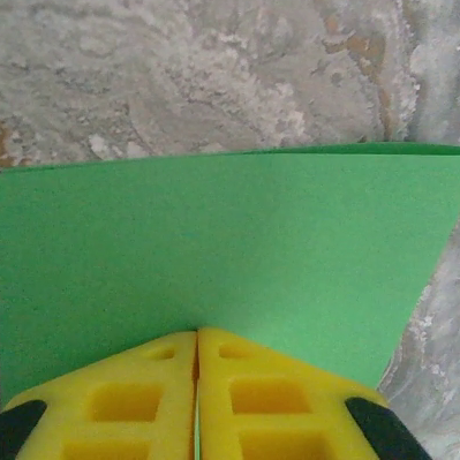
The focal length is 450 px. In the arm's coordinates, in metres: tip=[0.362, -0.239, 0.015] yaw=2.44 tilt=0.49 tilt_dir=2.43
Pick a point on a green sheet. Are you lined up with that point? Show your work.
Green sheet: at (302, 251)
Where the gripper would land: (192, 353)
Offset right in the image ≈ 0.023 m
Offset up in the image ≈ 0.019 m
Image right, in the arm's axes = (cos(yaw), sin(yaw)) = (cos(2.44), sin(2.44)) = (-0.764, 0.645)
Image up, in the arm's axes = (-sin(yaw), cos(yaw)) = (-0.645, -0.764)
Move = offset right × image right + offset up × image up = 0.023 × (-0.764, 0.645) + 0.019 × (-0.645, -0.764) = (-0.030, 0.000) m
New position = tip + move = (0.362, -0.239) + (-0.030, 0.000) = (0.332, -0.239) m
Length of the move = √((-0.030)² + 0.000²) = 0.030 m
Lined up (within 0.02 m)? 0.030 ≥ 0.02, so no
